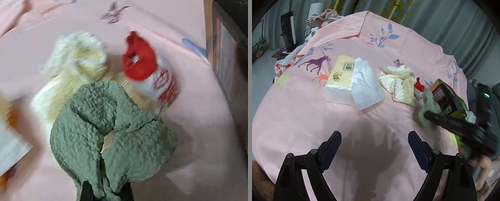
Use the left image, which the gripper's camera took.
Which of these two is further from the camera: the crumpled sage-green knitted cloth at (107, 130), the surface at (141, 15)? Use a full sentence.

Between the crumpled sage-green knitted cloth at (107, 130) and the surface at (141, 15), the greater distance from the camera belongs to the surface at (141, 15).

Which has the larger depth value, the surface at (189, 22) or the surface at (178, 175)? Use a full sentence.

Measured from the camera, the farther of the surface at (189, 22) and the surface at (178, 175) is the surface at (189, 22).

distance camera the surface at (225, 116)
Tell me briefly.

The depth at the surface at (225, 116) is 176 mm.

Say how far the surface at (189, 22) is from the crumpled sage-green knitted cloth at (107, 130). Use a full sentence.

The surface at (189, 22) and the crumpled sage-green knitted cloth at (107, 130) are 232 mm apart.

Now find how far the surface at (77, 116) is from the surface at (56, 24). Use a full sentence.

Measured point to point, the surface at (56, 24) and the surface at (77, 116) are 338 mm apart.

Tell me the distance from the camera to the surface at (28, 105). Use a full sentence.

Seen from the camera, the surface at (28, 105) lies at a depth of 260 mm.

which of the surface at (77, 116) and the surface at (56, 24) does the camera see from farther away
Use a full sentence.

Checking the surface at (77, 116) against the surface at (56, 24), the farther from the camera turns out to be the surface at (56, 24).

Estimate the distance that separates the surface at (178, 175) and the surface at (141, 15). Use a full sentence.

Measured in 3D, the distance from the surface at (178, 175) to the surface at (141, 15) is 244 mm.

